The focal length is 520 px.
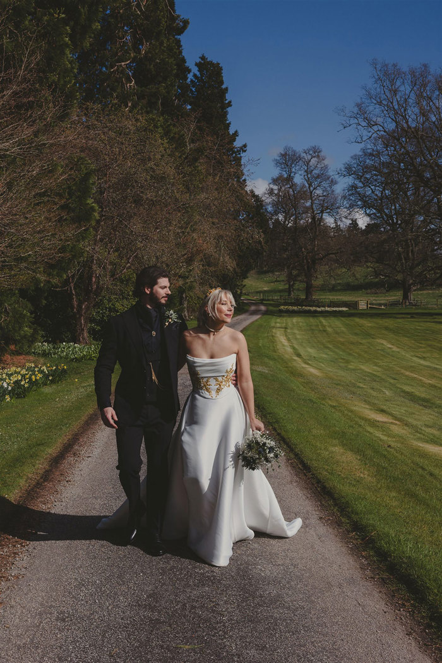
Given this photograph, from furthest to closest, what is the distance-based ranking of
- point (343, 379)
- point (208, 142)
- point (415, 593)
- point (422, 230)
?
point (422, 230)
point (208, 142)
point (343, 379)
point (415, 593)

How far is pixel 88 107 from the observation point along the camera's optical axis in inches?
764

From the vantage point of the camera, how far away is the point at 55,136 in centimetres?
1320

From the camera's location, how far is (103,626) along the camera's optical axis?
3.53 meters

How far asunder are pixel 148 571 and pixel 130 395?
147 centimetres

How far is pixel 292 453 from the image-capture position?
7879 millimetres

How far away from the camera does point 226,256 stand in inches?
1178

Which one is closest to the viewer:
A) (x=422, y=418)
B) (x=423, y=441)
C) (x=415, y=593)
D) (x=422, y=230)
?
(x=415, y=593)

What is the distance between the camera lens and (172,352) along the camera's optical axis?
471cm

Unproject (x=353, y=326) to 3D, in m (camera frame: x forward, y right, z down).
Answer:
(36.94, 9.46, -0.38)

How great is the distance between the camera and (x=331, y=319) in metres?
41.7

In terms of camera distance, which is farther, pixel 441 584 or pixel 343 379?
pixel 343 379

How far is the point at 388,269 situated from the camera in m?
59.5

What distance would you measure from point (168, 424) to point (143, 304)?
111 centimetres

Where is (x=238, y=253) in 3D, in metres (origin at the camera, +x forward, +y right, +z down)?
(41.22, 1.44, -6.22)

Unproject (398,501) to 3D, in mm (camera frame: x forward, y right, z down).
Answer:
(6227, 2135, 2051)

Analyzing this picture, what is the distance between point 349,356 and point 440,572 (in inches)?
813

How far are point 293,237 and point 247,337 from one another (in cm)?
2934

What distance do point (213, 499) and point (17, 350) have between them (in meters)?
13.7

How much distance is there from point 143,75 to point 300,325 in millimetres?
19482

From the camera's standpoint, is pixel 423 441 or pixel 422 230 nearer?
pixel 423 441

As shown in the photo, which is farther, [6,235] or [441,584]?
[6,235]

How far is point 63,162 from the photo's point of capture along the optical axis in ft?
46.4
